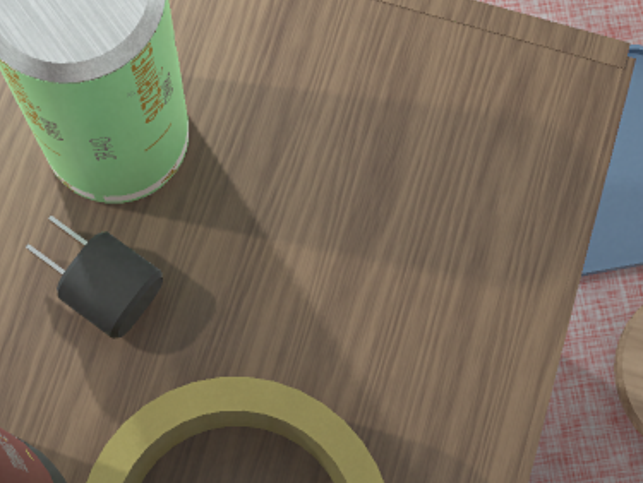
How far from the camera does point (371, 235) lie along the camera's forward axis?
491 mm

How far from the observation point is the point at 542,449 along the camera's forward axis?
93.5 centimetres

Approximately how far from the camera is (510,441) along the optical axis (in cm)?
47.6

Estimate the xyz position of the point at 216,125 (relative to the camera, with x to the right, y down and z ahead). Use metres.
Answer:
(-0.038, -0.042, 0.498)

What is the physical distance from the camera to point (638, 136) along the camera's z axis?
0.987 metres

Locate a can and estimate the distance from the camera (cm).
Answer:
(88, 48), 36.2 cm

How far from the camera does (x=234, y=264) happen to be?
48.7 centimetres

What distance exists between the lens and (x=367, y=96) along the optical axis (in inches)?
19.82

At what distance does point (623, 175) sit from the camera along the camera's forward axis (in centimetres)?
97.9

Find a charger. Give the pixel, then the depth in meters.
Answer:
[105, 281], 0.458 meters

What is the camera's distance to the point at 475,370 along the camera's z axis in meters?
0.482
